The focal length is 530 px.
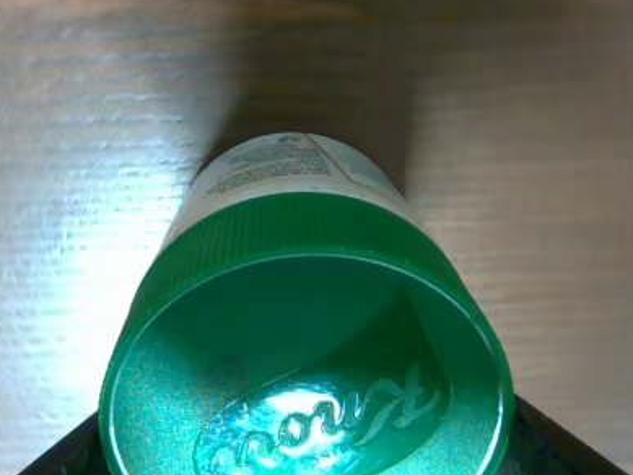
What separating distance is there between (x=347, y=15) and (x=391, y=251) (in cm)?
8.9

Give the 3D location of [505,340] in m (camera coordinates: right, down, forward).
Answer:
(0.064, 0.035, 0.181)

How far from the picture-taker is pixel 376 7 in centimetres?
14.0

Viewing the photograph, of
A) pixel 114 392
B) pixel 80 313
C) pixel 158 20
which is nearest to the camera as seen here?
pixel 114 392

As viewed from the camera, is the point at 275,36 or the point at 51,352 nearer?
the point at 275,36

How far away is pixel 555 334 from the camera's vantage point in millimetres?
182

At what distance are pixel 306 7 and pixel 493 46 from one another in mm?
52

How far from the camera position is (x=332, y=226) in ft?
0.257

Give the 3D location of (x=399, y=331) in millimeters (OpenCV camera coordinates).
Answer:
(12, 14, 76)

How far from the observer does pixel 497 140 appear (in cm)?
15.6

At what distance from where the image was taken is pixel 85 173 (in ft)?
0.483

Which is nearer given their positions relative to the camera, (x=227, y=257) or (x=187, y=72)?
(x=227, y=257)

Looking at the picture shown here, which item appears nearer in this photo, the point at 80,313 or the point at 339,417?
the point at 339,417

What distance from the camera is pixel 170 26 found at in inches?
5.38

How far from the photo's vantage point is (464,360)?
0.256ft

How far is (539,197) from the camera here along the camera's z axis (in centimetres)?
16.4

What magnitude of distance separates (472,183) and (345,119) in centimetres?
4.3

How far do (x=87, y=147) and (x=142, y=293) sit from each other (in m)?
0.080

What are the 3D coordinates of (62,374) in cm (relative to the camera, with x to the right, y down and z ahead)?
(-8.4, 4.5, 16.9)

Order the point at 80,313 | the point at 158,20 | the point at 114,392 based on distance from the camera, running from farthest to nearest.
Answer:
the point at 80,313 > the point at 158,20 > the point at 114,392

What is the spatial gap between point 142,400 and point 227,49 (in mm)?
98

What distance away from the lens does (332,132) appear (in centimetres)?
15.1

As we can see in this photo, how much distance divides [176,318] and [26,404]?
0.134m
